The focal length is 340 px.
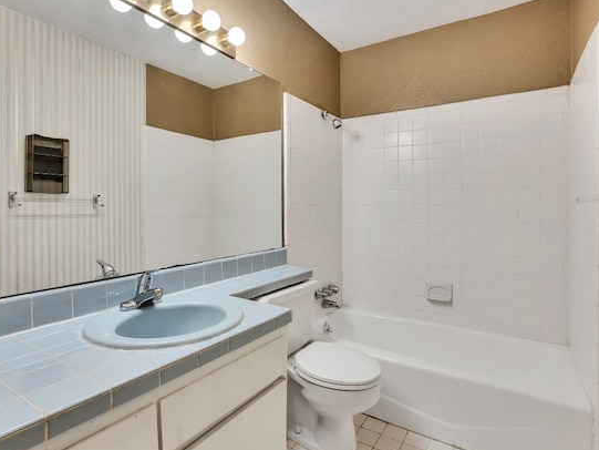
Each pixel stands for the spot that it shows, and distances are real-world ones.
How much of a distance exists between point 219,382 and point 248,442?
0.82 feet

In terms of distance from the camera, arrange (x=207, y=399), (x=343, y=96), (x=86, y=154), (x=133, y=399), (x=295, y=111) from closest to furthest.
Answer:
(x=133, y=399) → (x=207, y=399) → (x=86, y=154) → (x=295, y=111) → (x=343, y=96)

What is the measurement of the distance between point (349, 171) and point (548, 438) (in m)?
1.94

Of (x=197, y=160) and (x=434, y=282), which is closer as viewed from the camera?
(x=197, y=160)

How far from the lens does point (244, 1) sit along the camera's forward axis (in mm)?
1801

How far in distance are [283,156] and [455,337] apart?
1617 millimetres

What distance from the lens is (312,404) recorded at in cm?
155

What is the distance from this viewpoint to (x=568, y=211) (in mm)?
1890

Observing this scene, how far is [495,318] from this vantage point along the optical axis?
2137 mm

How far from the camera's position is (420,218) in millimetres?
2373

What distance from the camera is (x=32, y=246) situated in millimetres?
1045

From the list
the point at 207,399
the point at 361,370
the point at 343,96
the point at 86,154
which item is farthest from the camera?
the point at 343,96

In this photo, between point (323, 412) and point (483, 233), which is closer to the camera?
point (323, 412)

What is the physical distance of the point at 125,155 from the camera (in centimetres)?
130

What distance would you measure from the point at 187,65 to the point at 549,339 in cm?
249

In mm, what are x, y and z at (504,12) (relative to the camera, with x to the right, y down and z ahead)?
(1284, -1327, 2081)

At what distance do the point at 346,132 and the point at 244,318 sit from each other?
196 cm

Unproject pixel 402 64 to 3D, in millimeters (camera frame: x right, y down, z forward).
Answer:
(742, -1149, 2409)

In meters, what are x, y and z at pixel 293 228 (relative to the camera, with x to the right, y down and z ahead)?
(-0.03, 0.02, 2.14)

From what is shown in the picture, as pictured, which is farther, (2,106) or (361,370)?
(361,370)

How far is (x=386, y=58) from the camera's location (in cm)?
247

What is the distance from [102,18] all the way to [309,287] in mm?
1404

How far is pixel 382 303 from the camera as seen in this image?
2.52 metres
